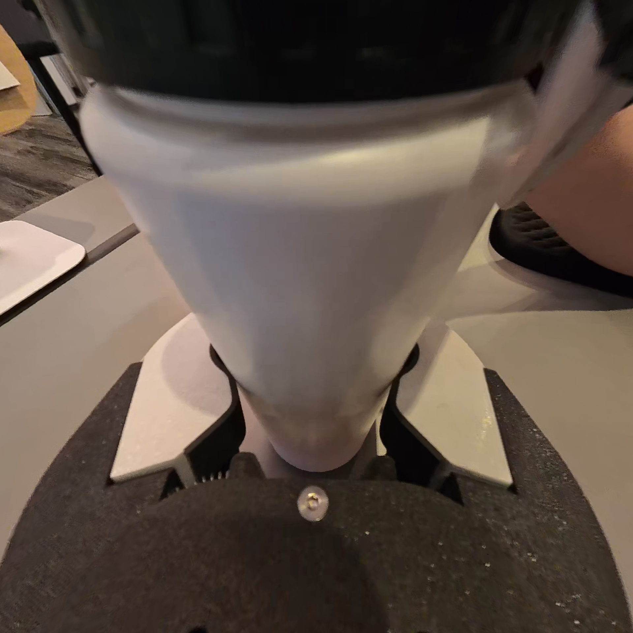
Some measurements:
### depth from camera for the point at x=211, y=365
Roughly 0.085 metres.

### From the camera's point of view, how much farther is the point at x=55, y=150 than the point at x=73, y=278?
The point at x=55, y=150 sits 1.998 metres further back.

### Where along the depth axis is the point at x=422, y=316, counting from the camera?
0.060 metres, roughly.

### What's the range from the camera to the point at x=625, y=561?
0.142 metres.

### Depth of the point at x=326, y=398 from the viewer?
Roughly 0.076 metres.

